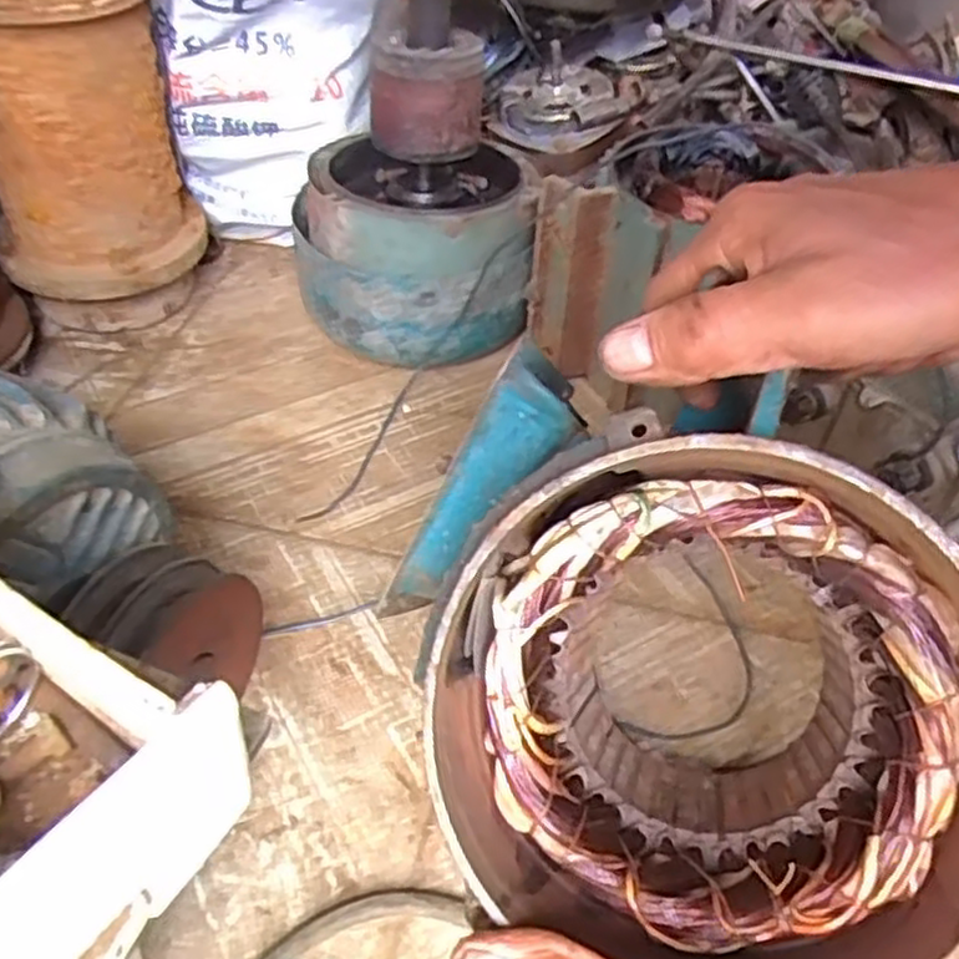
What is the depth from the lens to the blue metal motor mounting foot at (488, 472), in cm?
32.9
